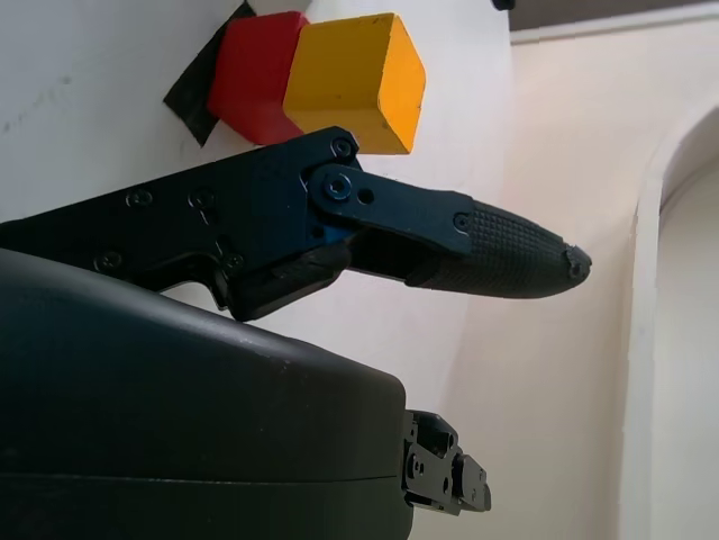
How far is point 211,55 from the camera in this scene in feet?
0.704

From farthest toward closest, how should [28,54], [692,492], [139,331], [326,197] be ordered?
[692,492], [28,54], [326,197], [139,331]

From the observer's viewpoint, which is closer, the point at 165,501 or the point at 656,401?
the point at 165,501

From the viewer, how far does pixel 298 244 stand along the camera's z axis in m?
0.086

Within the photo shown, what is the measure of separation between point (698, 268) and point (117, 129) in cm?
70.2

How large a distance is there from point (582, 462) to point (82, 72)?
1.815 ft

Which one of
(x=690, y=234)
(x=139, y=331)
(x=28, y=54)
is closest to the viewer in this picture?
(x=139, y=331)

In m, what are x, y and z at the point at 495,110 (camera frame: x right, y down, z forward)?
(0.182, -0.229, 0.629)

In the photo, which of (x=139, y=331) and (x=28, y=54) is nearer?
(x=139, y=331)

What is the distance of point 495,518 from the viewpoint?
48.5 cm

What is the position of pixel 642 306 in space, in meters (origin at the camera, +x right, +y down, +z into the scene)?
(0.304, 0.039, 0.487)

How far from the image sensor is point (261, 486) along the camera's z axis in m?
0.065

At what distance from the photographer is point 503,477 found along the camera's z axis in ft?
1.648

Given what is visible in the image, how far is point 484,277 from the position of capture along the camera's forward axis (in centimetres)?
10.1

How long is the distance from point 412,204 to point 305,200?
0.075 ft

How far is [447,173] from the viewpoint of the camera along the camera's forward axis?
49.1 cm

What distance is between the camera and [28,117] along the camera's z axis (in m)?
0.153

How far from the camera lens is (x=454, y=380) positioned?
57.4 centimetres

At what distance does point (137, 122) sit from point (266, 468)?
0.571ft

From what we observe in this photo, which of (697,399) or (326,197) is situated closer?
(326,197)

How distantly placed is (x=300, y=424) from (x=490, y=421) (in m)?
0.517

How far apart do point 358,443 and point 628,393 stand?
46.2 centimetres

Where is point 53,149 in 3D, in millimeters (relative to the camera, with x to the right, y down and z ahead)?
(-116, -45, 161)
